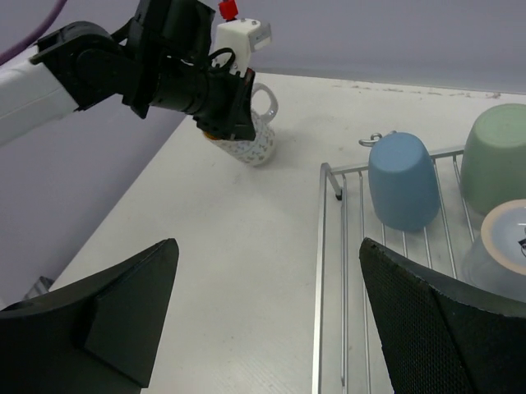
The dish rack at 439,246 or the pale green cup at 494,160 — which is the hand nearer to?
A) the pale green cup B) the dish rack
A
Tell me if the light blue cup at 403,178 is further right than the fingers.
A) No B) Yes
B
